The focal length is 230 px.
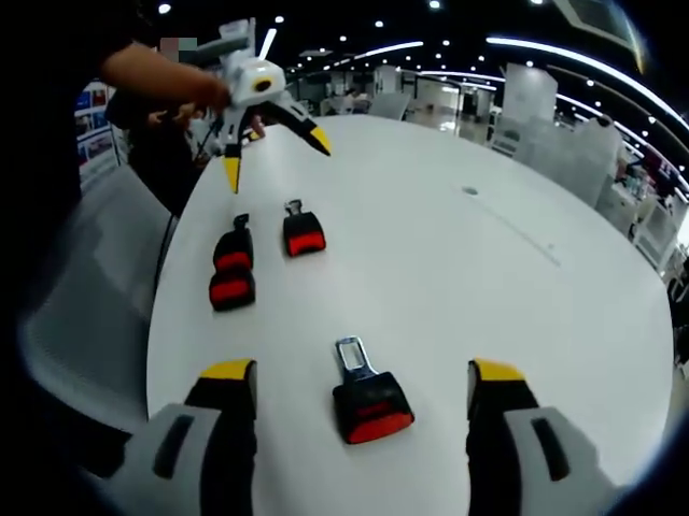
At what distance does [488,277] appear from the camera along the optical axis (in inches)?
9.75

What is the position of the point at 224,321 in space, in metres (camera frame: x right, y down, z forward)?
(-0.135, 0.063, 0.207)

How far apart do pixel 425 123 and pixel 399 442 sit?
6.135 m

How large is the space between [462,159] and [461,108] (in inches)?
226.92

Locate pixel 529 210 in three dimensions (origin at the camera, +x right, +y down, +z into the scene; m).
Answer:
(0.402, -0.120, 0.393)

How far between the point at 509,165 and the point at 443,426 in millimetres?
908

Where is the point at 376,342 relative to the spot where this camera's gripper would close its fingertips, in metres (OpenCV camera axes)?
(0.017, 0.010, 0.069)

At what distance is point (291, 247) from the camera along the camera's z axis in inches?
10.56

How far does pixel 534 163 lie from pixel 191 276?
116.7 cm

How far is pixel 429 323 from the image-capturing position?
0.207 m

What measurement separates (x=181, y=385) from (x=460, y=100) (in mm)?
6662

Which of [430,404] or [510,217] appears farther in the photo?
[510,217]

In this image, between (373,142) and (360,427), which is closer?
(360,427)

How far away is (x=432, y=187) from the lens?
43.9 centimetres

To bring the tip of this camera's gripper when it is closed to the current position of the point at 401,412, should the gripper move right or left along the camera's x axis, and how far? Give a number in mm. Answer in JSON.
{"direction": "right", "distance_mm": 27}

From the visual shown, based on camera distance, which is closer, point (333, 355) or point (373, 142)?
point (333, 355)

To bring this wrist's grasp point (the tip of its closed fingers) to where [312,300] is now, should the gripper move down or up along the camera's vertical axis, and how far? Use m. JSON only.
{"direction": "up", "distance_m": 0.023}

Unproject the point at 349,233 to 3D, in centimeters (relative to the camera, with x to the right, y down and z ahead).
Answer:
(-0.5, -4.1, 31.7)

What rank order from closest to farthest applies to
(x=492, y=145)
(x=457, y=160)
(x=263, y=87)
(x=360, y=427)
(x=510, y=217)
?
(x=360, y=427), (x=263, y=87), (x=510, y=217), (x=457, y=160), (x=492, y=145)

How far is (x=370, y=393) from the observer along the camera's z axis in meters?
0.132

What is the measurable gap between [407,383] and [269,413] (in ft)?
0.378

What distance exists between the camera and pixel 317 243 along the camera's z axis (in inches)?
10.84

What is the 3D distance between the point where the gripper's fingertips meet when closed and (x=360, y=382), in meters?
0.025

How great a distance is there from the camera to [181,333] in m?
0.191

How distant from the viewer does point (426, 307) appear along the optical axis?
0.220 m

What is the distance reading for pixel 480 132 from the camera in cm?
417.5

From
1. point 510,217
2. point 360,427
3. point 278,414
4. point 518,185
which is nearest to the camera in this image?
point 360,427
